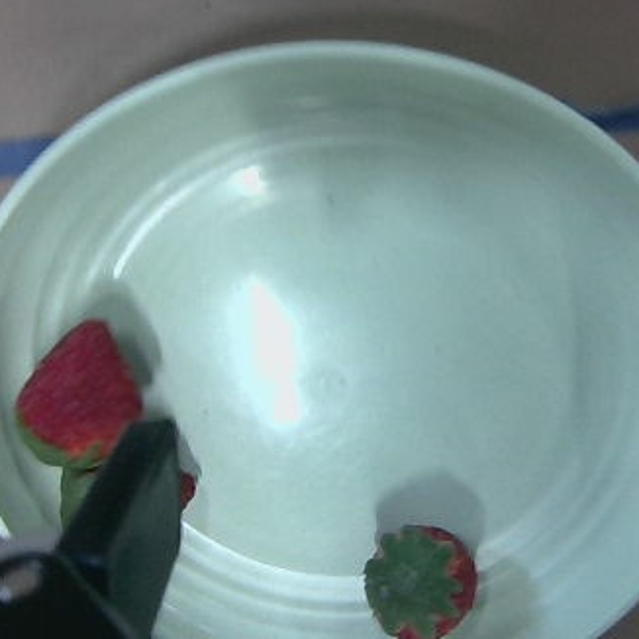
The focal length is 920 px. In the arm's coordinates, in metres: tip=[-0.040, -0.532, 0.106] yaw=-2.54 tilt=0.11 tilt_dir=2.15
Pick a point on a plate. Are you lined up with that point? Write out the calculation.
Plate: at (387, 273)
Going straight down, the gripper lands at: (435, 278)
Offset right in the picture ~ -0.012 m
Offset up in the picture ~ 0.001 m
Picture right, in the arm's axes = (cos(yaw), sin(yaw)) = (cos(-2.54), sin(-2.54)) = (-0.824, -0.566)
Picture up, in the arm's axes = (-sin(yaw), cos(yaw)) = (0.566, -0.824)
Move = offset right * picture right + offset up * picture up = -0.012 * (-0.824, -0.566) + 0.001 * (0.566, -0.824) = (0.010, 0.006) m
Goal = tip + move = (-0.040, -0.532) + (0.010, 0.006) = (-0.030, -0.526) m
Distance to move = sqrt(0.010**2 + 0.006**2) = 0.012 m
Lined up (within 0.02 m)? 0.012 < 0.02, so yes
